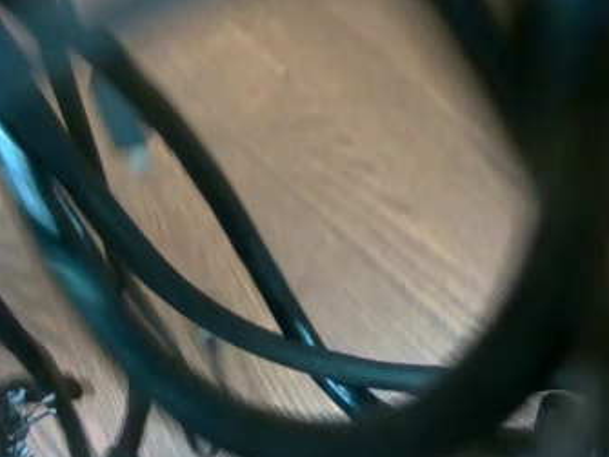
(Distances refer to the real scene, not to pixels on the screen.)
Determine the distance from the spot at (151,153) to the spot at (129,425). Answer: 233 millimeters
Quick check: how far is the spot at (166,173) from the spot at (324,175)? Answer: 138 millimeters
What is the distance between the camera and the spot at (324,175)? Answer: 506 millimeters
I'd like the distance from the camera to the spot at (482,246). Answer: 470 millimeters
What distance is there between the spot at (451,354) and the spot at (482,246)? Answer: 93 millimeters
What's the depth to the spot at (451,354)? Answer: 429 millimeters
camera to the spot at (129,425) distance pls Answer: 411 millimeters
